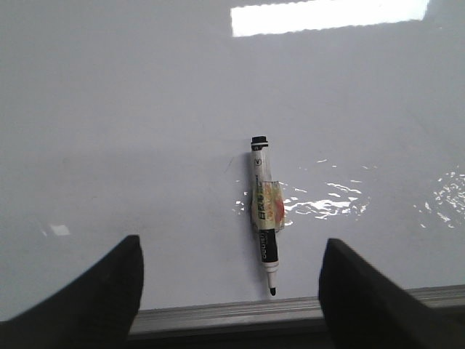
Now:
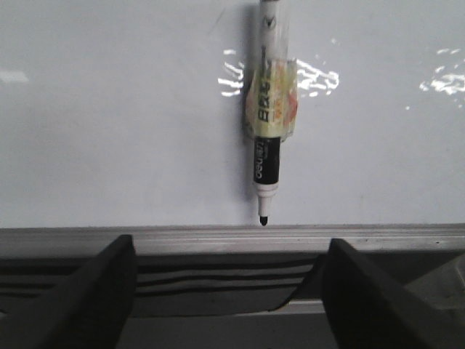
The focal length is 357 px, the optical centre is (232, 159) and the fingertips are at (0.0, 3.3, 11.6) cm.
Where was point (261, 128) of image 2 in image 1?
[261, 224]
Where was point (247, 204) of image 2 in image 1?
[261, 283]
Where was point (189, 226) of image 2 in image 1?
[222, 304]
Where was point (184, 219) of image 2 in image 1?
[219, 298]
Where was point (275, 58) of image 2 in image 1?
[264, 181]
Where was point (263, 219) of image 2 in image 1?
[272, 290]
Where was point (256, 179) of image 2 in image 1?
[263, 259]
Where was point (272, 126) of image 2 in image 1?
[268, 222]
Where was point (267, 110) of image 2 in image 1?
[263, 212]
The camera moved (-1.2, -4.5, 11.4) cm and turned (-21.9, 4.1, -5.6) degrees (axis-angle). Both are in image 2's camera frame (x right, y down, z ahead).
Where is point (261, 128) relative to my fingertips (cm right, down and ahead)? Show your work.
Match in image 1: (261, 224)
Lens distortion: small
With the camera's turn undone = (261, 224) rotated by (21.9, -4.1, 5.6) degrees = (235, 87)
Parallax in y = 87 − 128 = -41 px
Pixels from centre = 87 − 159 = -72 px
Depth = (focal length × move down − pixels from centre × move ahead) / parallax = (357 × (-4.5) − (-72) × 11.4) / (-41) = (-1606.5 − (-820.8)) / (-41) = -785.7 / (-41) = 19.2 cm
Right of the camera = (x − centre x) × depth / focal length = (261 − 232) × 19.2 / 357 = 1.6 cm
Down from the camera = (y − centre y) × depth / focal length = (128 − 159) × 19.2 / 357 = -1.7 cm
From the fingertips = (right, down, depth) − fingertips = (1.6, -1.7, 19.2) − (0.0, 3.3, 11.6) = (1.6, -5.0, 7.6) cm
Between the fingers? no
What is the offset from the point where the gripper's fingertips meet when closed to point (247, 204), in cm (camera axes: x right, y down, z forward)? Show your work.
Match in image 1: (261, 283)
Lens distortion: small
With the camera's turn undone = (261, 283) rotated by (21.9, -4.1, 5.6) degrees = (229, 143)
Parallax in y = 143 − 204 = -61 px
Pixels from centre = 143 − 159 = -16 px
Depth = (focal length × move down − pixels from centre × move ahead) / parallax = (357 × (-4.5) − (-16) × 11.4) / (-61) = (-1606.5 − (-182.4)) / (-61) = -1424.1 / (-61) = 23.3 cm
Right of the camera = (x − centre x) × depth / focal length = (247 − 232) × 23.3 / 357 = 1.0 cm
Down from the camera = (y − centre y) × depth / focal length = (204 − 159) × 23.3 / 357 = 2.9 cm
From the fingertips = (right, down, depth) − fingertips = (1.0, 2.9, 23.3) − (0.0, 3.3, 11.6) = (1.0, -0.4, 11.7) cm
Between the fingers? no
